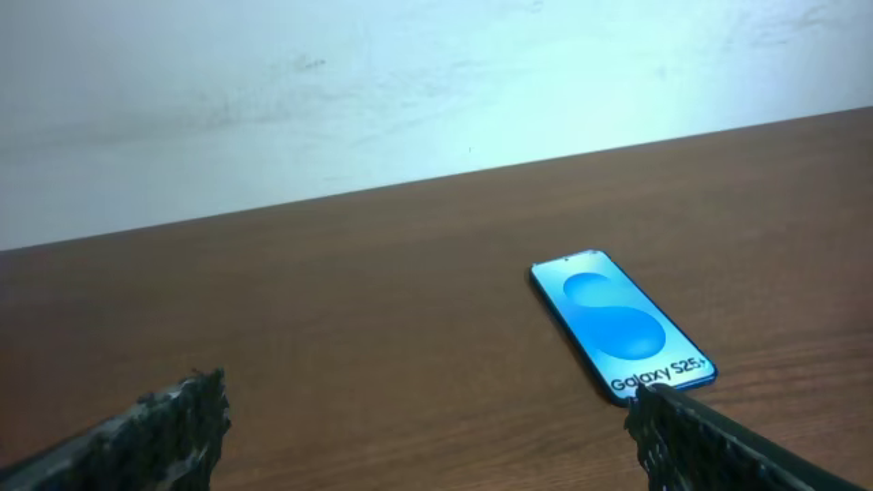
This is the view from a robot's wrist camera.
Input: Looking at the image, is the phone at (637, 349) situated on the gripper's left or right?
Output: right
